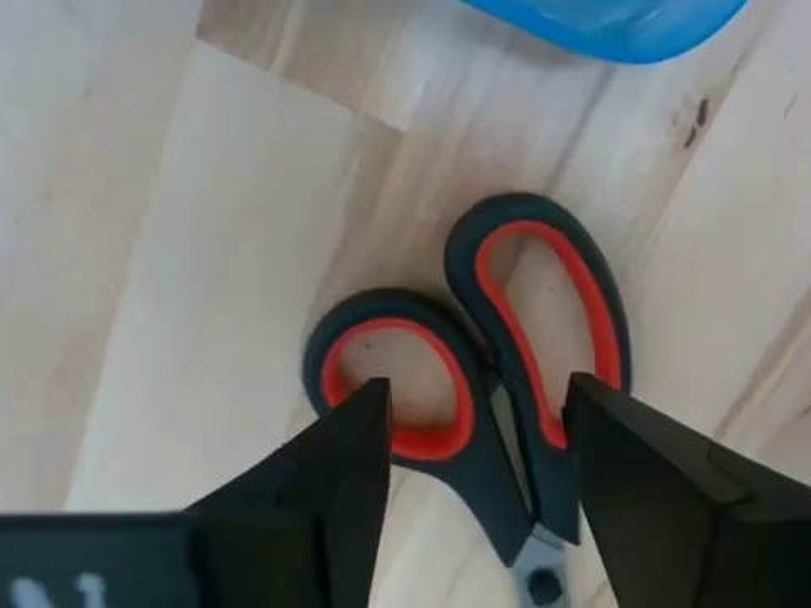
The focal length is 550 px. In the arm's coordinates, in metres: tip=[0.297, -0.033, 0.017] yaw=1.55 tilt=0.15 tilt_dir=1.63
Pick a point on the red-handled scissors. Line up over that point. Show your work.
Red-handled scissors: pixel (473, 374)
Going straight down, the gripper lands at: (455, 350)
Error right in the picture: about 0.005 m
Error up in the picture: about -0.007 m
Picture right, in the arm's axes = (cos(yaw), sin(yaw)) = (cos(1.55), sin(1.55)) = (0.021, 1.000)
Picture up, in the arm's axes = (-sin(yaw), cos(yaw)) = (-1.000, 0.021)
Move = error right * picture right + error up * picture up = 0.005 * (0.021, 1.000) + (-0.007) * (-1.000, 0.021) = (0.007, 0.005) m
Goal = tip + move = (0.297, -0.033) + (0.007, 0.005) = (0.304, -0.028) m
Length of the move = sqrt(0.007^2 + 0.005^2) = 0.009 m
Lined up already (within 0.02 m)? 0.009 < 0.02, so yes
